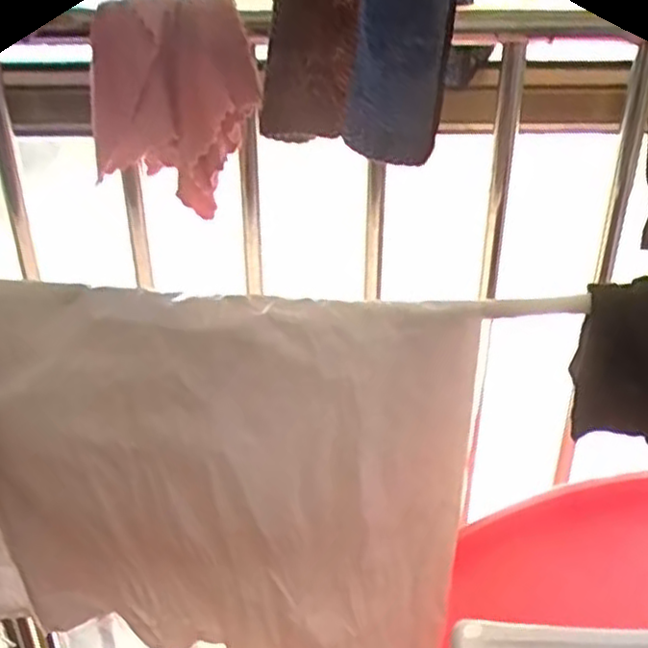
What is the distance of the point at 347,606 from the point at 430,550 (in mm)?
90

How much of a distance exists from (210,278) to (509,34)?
1.129 ft

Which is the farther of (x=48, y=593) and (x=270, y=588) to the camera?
(x=48, y=593)

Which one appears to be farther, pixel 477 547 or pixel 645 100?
pixel 477 547

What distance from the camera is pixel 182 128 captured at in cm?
62.6

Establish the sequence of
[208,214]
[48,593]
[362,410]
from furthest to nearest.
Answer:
[48,593] → [208,214] → [362,410]

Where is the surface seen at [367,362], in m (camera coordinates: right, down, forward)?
(0.035, 0.031, 0.587)

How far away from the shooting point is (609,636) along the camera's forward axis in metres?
0.56

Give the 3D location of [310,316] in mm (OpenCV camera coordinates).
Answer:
(-11, -6, 600)

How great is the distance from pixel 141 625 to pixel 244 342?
0.977ft

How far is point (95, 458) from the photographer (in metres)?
0.64

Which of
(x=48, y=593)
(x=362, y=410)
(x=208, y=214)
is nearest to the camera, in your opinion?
(x=362, y=410)

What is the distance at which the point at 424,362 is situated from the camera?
1.948 ft

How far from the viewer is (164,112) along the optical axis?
638mm

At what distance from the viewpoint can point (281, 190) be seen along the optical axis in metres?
0.71

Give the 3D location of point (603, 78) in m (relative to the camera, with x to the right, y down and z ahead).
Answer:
(0.244, -0.214, 0.652)

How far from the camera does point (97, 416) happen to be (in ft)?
2.07

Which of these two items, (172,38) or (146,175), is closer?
(172,38)

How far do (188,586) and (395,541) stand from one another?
19.2 centimetres

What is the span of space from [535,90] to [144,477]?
18.95 inches

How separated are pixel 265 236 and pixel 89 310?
184 millimetres

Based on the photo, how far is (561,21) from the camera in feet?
2.06

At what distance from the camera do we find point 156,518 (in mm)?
652
